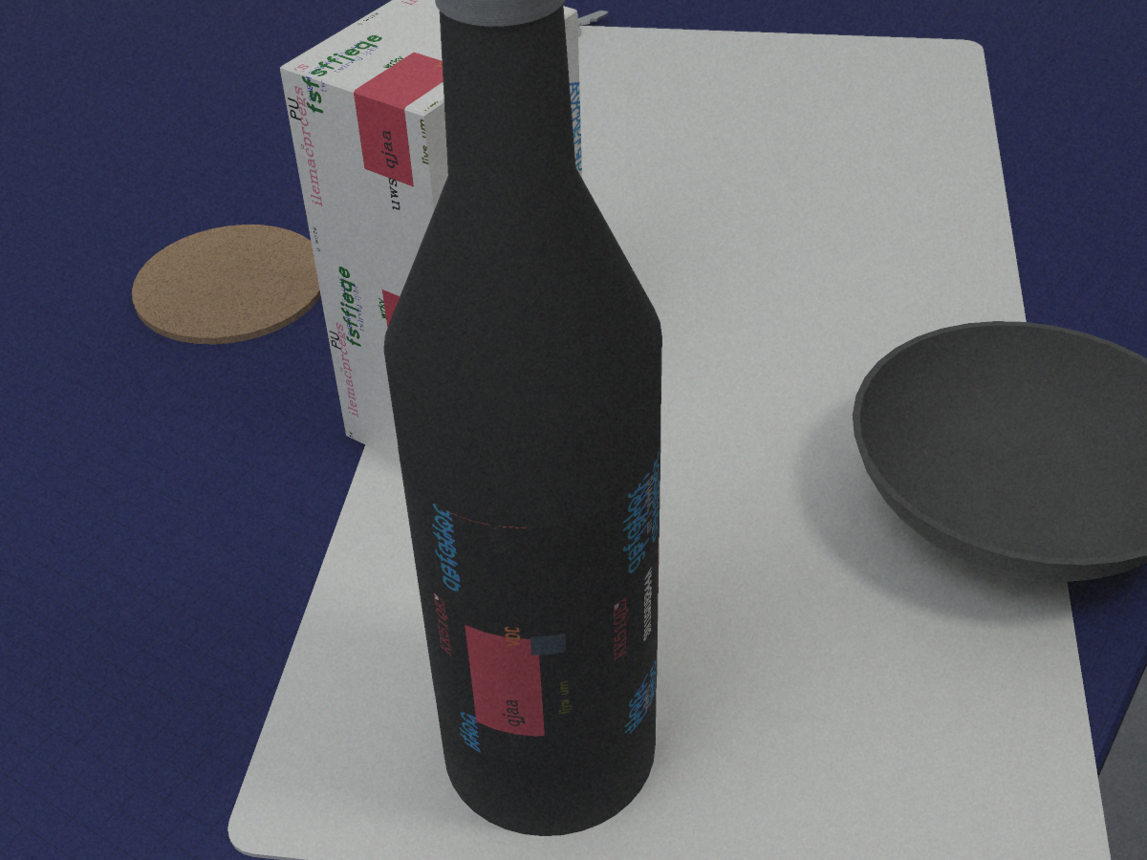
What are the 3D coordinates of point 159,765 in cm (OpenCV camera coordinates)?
(-14.9, 12.1, 51.6)

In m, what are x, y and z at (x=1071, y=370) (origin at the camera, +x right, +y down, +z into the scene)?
(0.215, -0.026, 0.620)

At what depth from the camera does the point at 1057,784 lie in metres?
0.50

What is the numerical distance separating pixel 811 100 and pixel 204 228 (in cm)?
36.1

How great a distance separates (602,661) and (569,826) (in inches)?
3.23

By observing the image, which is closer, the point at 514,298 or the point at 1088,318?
the point at 514,298

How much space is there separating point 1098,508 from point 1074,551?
0.03 meters

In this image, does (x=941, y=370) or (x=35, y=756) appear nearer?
(x=35, y=756)

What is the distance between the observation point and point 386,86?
50.7cm

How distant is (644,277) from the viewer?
726mm

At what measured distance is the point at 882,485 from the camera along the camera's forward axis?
1.804ft

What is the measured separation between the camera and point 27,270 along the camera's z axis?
0.75 m

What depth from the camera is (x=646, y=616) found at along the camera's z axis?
443 mm

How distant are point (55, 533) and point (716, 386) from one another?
297 millimetres

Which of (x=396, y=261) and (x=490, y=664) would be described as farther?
(x=396, y=261)

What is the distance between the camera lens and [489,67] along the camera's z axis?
1.058ft

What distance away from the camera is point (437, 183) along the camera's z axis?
0.51 metres
